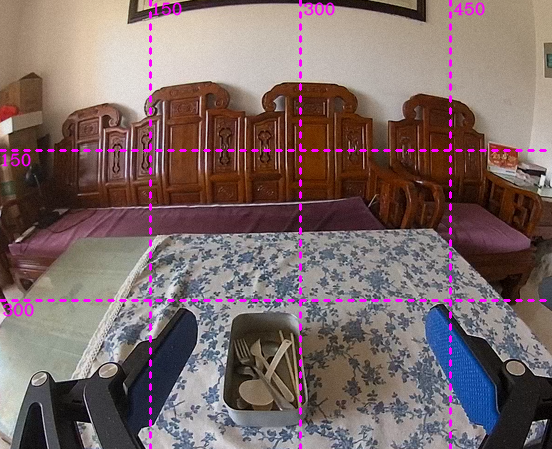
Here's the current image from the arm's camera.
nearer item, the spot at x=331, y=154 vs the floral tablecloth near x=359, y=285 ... the floral tablecloth near x=359, y=285
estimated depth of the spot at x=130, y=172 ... 5.0 feet
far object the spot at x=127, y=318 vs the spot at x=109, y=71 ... the spot at x=109, y=71
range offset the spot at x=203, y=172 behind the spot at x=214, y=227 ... 0.9 feet
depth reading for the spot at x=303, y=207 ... 4.7 feet
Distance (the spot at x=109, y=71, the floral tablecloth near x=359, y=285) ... 6.0 feet
